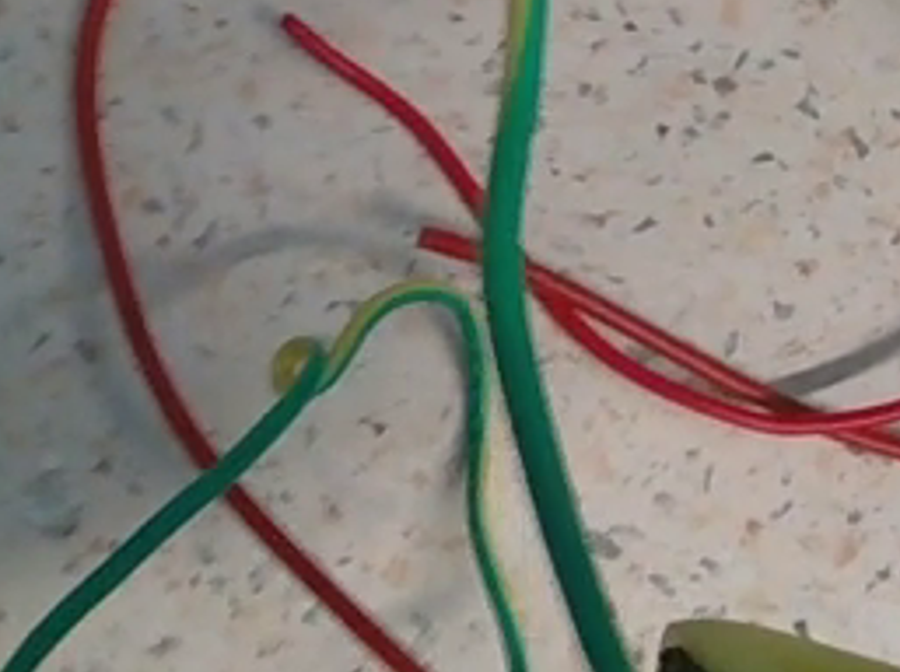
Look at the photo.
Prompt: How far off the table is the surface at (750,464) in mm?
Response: 0 mm

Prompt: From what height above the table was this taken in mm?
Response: 181 mm

